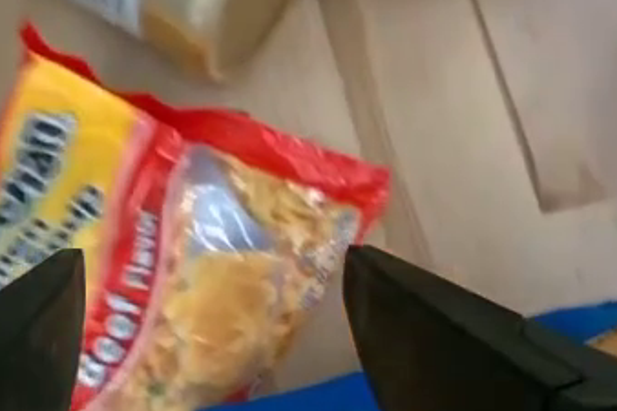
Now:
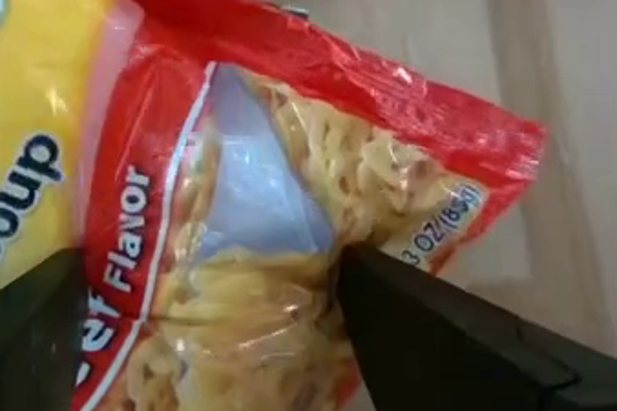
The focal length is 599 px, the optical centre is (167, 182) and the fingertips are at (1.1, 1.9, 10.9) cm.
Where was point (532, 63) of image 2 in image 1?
[373, 126]
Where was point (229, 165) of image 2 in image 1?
[204, 206]
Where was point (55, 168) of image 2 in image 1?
[96, 209]
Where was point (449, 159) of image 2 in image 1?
[337, 196]
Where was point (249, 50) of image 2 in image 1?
[213, 139]
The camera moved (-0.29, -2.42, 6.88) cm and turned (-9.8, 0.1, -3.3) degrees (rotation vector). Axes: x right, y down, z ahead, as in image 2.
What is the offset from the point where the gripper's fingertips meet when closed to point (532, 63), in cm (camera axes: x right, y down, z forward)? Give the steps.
Same point in image 1: (373, 126)
Lens distortion: small
With the camera's turn undone = (373, 126) rotated by (9.8, -0.1, 3.3) degrees = (384, 33)
Parallax in x = 384 − 532 = -148 px
Pixels from centre = 384 − 167 = 217 px
Depth = (focal length × move right − pixels from centre × move ahead) / parallax = (599 × (-0.29) − 217 × 6.88) / (-148) = (-173.71 − 1492.96) / (-148) = -1666.67 / (-148) = 11.3 cm
Right of the camera = (x − centre x) × depth / focal length = (532 − 167) × 11.3 / 599 = 6.9 cm
Down from the camera = (y − centre y) × depth / focal length = (63 − 182) × 11.3 / 599 = -2.2 cm
From the fingertips = (right, down, depth) − fingertips = (6.9, -2.2, 11.3) − (1.1, 1.9, 10.9) = (5.8, -4.1, 0.4) cm
Between the fingers? no
